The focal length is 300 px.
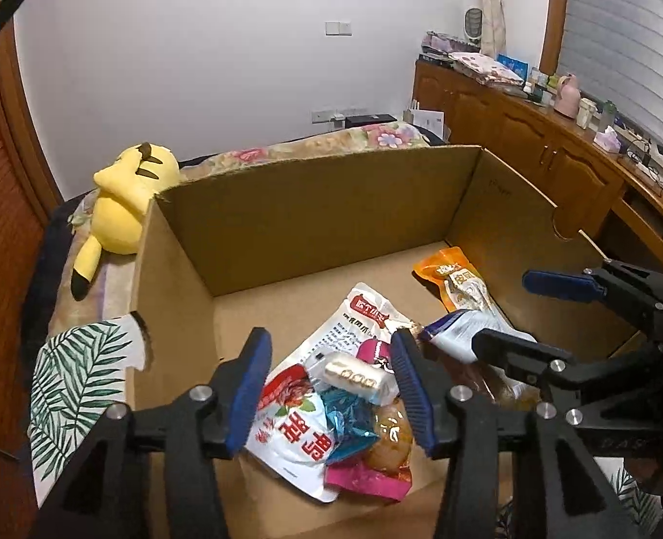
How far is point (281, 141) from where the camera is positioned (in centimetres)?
186.3

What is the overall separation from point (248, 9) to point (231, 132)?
2.628 feet

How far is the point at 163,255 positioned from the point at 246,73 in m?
1.73

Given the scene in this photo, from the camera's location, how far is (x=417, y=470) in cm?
17.7

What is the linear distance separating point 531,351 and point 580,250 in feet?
0.46

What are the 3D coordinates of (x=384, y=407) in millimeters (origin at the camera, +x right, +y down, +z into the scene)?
(35, 92, 182)

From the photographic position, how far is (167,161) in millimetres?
779

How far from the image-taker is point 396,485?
155mm

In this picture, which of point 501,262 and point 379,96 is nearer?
point 501,262

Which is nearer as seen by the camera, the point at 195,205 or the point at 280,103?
the point at 195,205

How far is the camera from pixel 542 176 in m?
1.13

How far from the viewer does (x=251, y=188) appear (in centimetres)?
21.5

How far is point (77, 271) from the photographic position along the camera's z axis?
50.7 cm

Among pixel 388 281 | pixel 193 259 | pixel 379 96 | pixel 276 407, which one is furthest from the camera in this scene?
pixel 379 96

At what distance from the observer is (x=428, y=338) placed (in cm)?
20.4

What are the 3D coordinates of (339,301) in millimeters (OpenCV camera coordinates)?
(8, 30, 283)

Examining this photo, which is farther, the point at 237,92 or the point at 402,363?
the point at 237,92

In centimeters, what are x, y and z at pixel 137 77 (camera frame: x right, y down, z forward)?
(-110.2, -106.8, 115.1)

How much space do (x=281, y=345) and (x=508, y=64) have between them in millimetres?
2000

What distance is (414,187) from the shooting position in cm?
27.0

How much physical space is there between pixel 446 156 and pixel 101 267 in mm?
795

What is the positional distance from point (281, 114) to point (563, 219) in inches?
68.33

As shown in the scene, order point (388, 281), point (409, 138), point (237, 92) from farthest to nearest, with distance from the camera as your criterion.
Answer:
point (237, 92) → point (409, 138) → point (388, 281)
